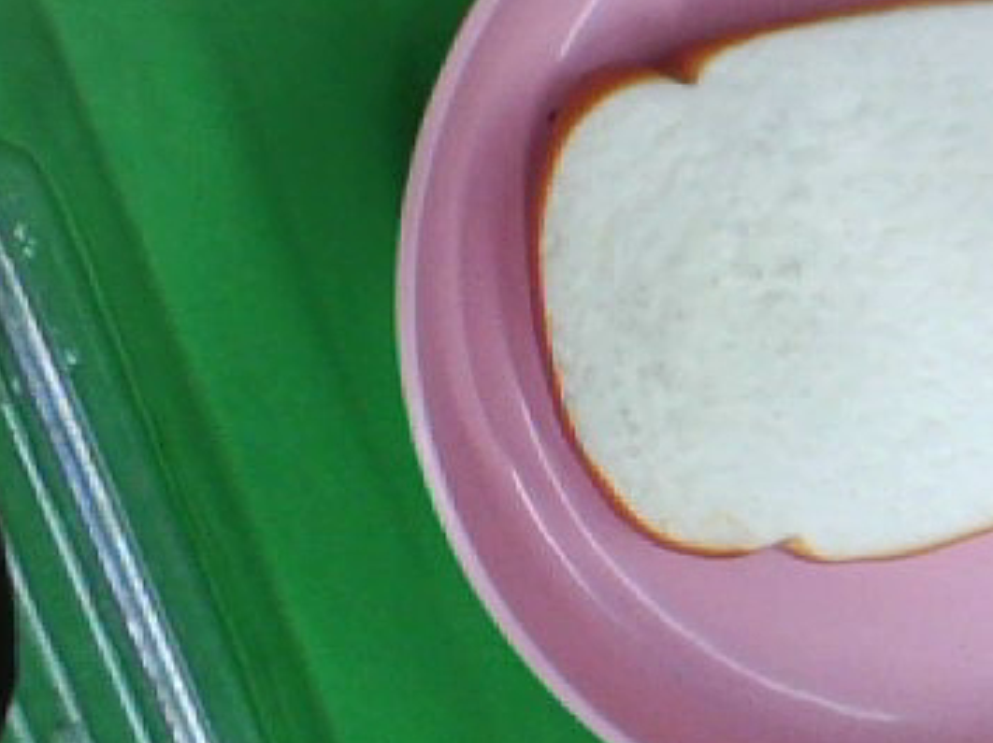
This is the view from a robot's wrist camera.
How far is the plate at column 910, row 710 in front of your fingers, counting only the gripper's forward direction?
About 4.8 inches.
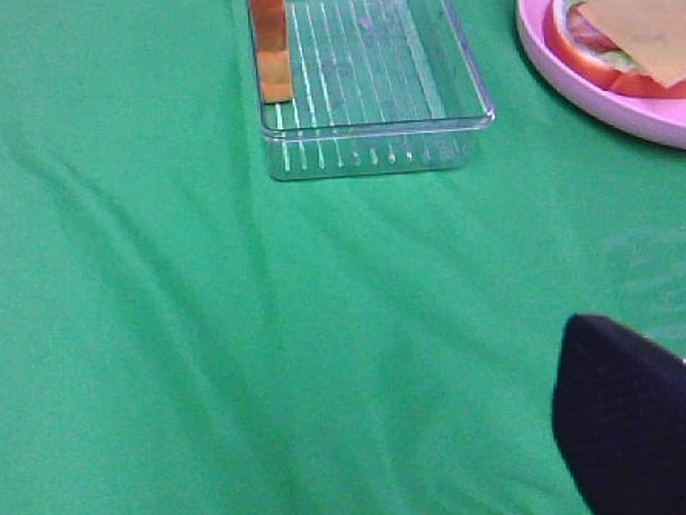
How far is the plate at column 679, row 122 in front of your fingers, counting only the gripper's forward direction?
About 12.6 inches.
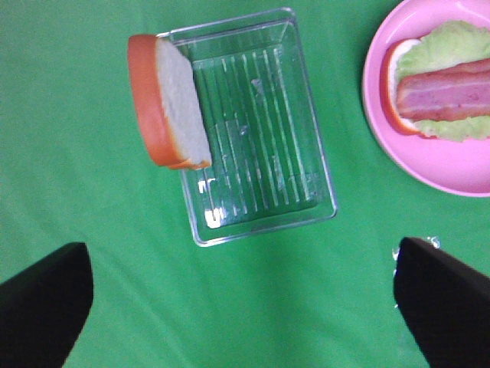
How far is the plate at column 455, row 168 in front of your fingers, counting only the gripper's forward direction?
About 9.9 inches.
